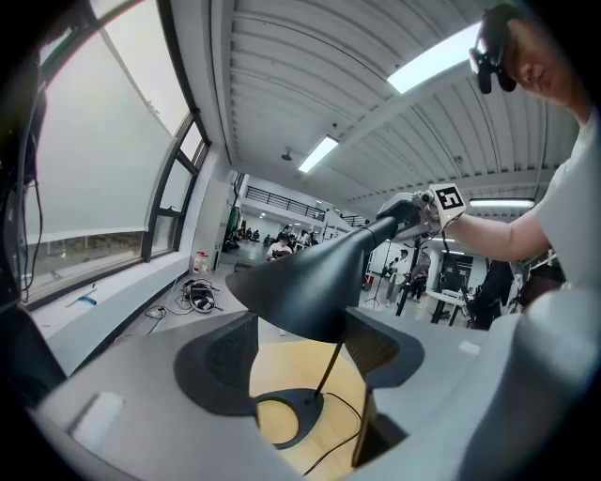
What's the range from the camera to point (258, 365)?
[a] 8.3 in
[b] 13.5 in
[b] 13.5 in
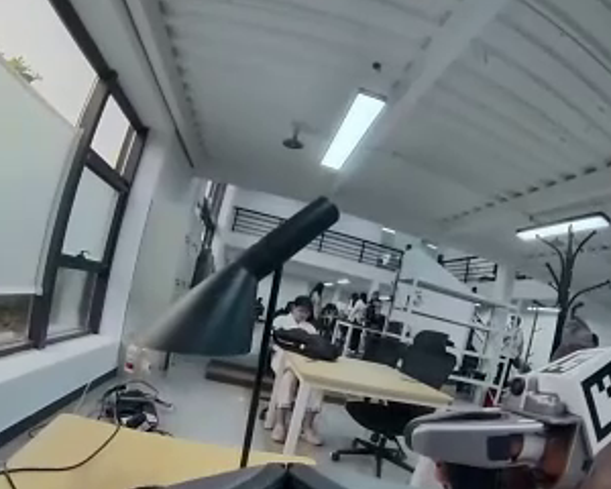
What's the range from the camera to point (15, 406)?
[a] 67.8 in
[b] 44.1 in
[b] 44.1 in
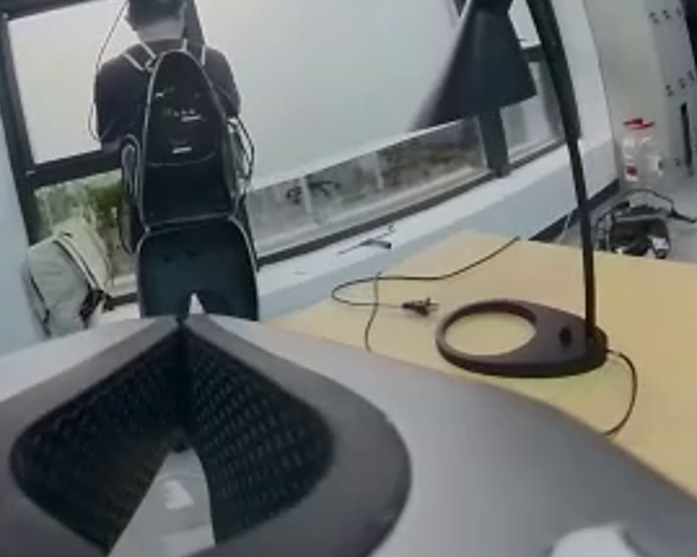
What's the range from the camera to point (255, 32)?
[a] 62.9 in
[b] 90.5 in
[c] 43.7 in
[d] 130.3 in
[a] 62.9 in
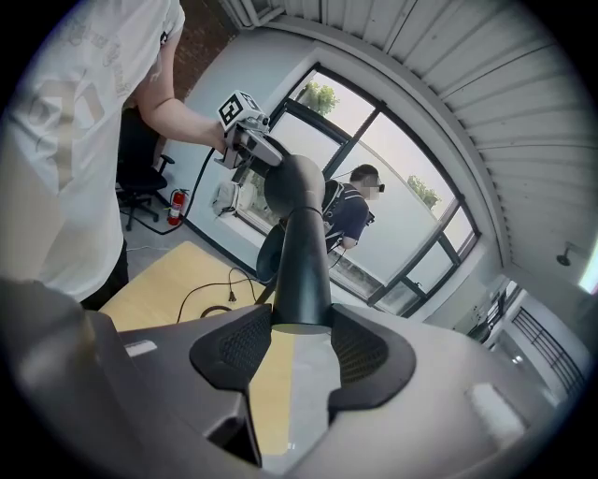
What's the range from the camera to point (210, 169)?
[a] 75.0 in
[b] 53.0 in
[b] 53.0 in
